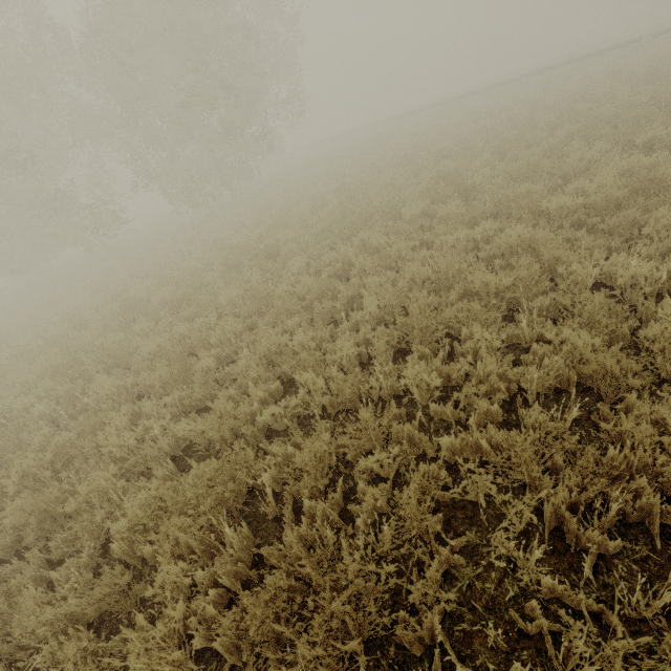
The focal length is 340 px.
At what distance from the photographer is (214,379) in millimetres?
6164

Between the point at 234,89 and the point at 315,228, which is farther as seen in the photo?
the point at 234,89

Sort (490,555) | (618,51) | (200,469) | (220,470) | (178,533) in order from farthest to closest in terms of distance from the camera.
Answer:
(618,51) > (200,469) > (220,470) > (178,533) > (490,555)

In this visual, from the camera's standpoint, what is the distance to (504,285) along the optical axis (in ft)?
15.5

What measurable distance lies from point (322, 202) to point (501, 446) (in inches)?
497

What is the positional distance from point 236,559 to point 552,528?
107 inches

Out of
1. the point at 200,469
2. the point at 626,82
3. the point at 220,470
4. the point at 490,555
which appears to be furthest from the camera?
the point at 626,82

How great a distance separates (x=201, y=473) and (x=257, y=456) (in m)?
0.72

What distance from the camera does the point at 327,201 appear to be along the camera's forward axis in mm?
14008

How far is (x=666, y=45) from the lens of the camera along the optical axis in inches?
695

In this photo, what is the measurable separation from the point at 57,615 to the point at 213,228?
16709mm

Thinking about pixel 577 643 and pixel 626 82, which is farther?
pixel 626 82

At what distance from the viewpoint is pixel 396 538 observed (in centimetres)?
300

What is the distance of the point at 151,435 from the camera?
484cm

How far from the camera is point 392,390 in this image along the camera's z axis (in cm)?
439

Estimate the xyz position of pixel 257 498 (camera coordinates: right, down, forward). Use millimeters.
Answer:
(-884, 1846, 3799)

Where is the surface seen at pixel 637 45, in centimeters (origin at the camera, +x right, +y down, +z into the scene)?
(1826, -1750, 2025)

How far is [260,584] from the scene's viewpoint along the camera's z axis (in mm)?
2850

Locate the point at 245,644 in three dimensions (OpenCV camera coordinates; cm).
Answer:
(-67, 231, 251)

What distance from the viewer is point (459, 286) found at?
5.45 m

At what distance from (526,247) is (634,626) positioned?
16.5ft

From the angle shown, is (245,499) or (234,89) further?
(234,89)
